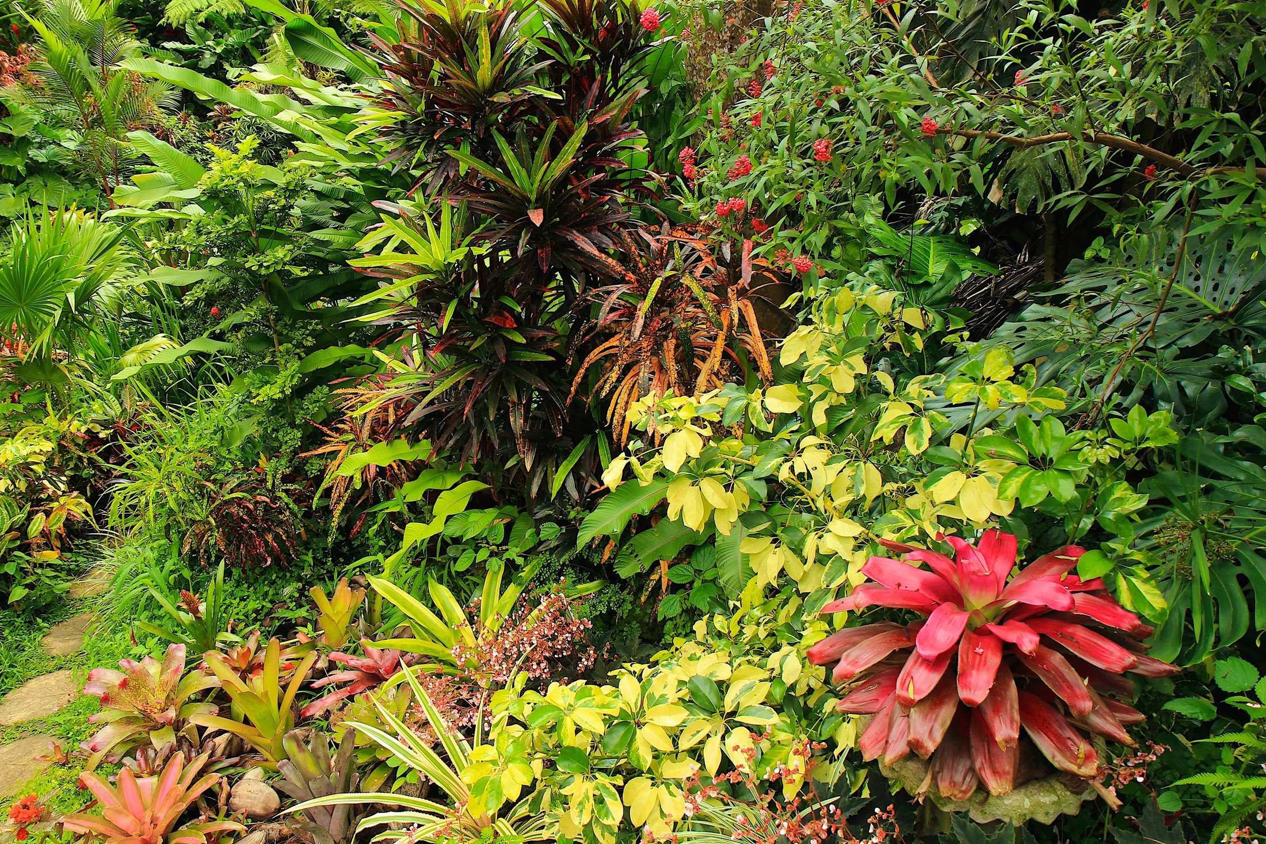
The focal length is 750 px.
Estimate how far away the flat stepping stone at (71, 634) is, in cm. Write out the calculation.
Edge pixels: (41, 641), (92, 619)
True span: about 25.6 cm
Apparent span = sqrt((92 - 41)^2 + (641 - 619)^2) = 56 px
Distance from the camera = focal length * true span / apparent span = 750 * 25.6 / 56 = 342.9 cm
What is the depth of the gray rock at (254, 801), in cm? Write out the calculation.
Edge pixels: (228, 799), (280, 799)
True span: about 14.9 cm
Apparent span = 280 - 228 = 52 px
Distance from the camera = focal length * true span / apparent span = 750 * 14.9 / 52 = 214.9 cm
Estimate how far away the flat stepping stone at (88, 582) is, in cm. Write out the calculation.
Edge pixels: (70, 598), (111, 573)
True span: about 24.6 cm
Apparent span = sqrt((111 - 70)^2 + (598 - 573)^2) = 48 px
Distance from the camera = focal length * true span / apparent span = 750 * 24.6 / 48 = 384.4 cm
